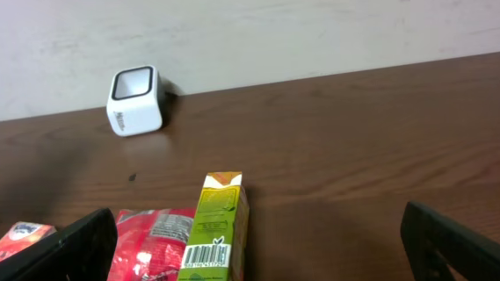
### What left/right and up/down correction puts the barcode @ (x=206, y=255) dead ahead of the jaws?
left 3.6 centimeters, then down 10.7 centimeters

### The barcode @ (x=206, y=255): how far in front of the fingers, along the direction the hand points?
approx. 8.3 centimeters

